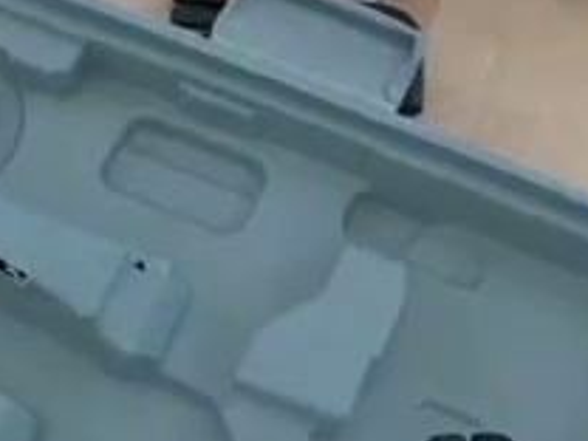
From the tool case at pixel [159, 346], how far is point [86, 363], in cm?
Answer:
Looks like 1.5 centimetres.
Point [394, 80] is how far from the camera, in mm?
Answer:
It's roughly 194 millimetres from the lens.
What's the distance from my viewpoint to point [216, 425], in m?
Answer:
Roughly 0.178 metres from the viewpoint.
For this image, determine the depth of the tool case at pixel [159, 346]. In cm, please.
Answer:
17.9 centimetres or so.
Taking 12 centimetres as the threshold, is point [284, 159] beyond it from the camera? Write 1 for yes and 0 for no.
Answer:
1
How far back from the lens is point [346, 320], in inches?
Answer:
Around 7.1 inches.
